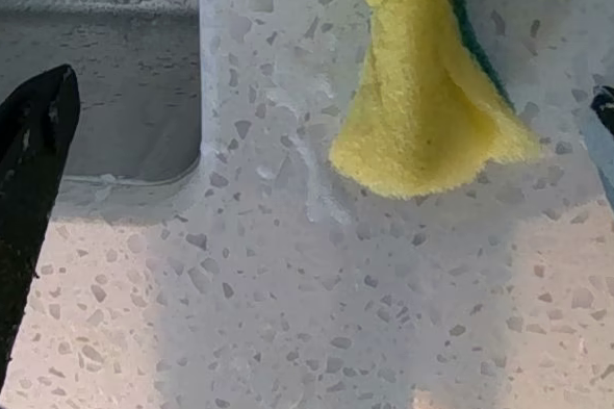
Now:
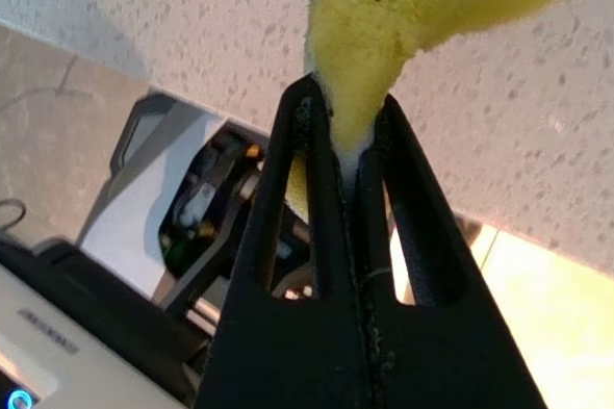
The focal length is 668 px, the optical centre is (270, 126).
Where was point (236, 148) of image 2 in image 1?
out of view
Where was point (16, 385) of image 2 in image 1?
out of view
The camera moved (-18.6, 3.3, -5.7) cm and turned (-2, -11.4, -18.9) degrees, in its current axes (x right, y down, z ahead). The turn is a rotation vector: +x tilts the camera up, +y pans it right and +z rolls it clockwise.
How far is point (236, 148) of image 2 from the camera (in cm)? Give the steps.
Match in image 1: out of view, so can't triangulate
Estimated depth ≈ 110.1 cm
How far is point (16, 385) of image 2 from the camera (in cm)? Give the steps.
Match in image 1: out of view, so can't triangulate
Estimated depth ≈ 41.1 cm
